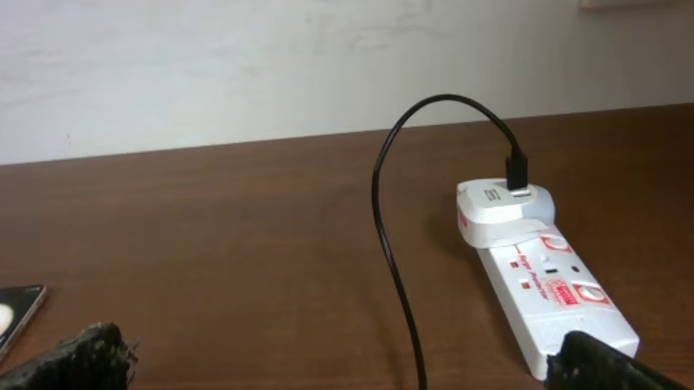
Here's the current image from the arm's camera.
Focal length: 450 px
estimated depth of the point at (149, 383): 11.7 inches.
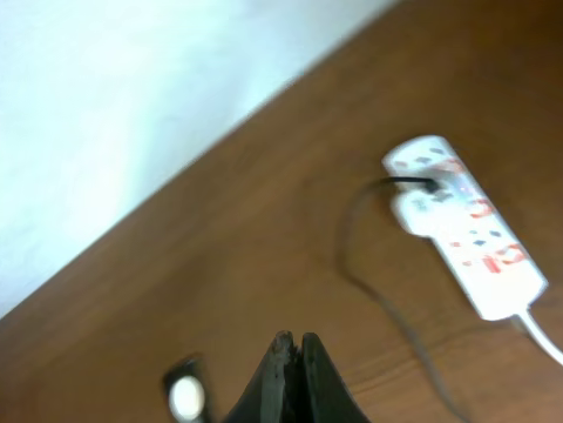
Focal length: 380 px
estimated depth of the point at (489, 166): 16.0 inches.
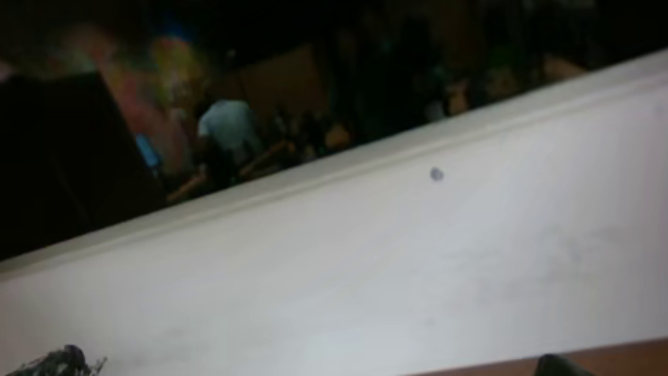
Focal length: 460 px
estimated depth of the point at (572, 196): 25.2 inches.
